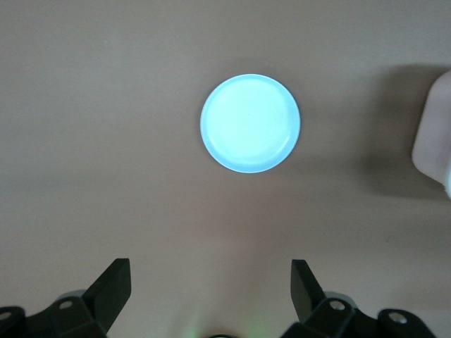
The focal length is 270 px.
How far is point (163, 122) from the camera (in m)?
0.538
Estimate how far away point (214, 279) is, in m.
0.640
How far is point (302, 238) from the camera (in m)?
0.599
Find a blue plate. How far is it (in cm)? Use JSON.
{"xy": [249, 117], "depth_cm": 52.4}
